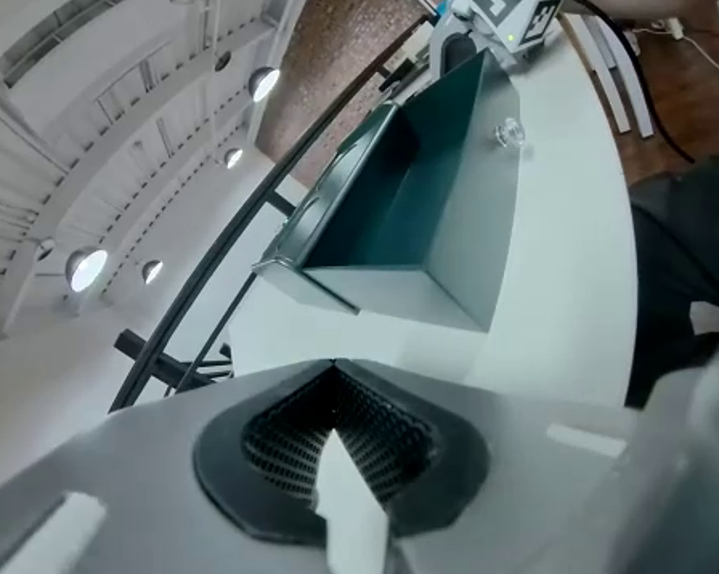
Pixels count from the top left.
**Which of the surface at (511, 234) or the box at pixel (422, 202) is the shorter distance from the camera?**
The surface at (511, 234)

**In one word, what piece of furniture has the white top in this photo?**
Table

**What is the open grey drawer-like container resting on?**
A white tabletop

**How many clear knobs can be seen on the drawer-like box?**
One

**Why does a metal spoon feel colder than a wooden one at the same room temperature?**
Metal conducts heat away from your hand faster than wood does.

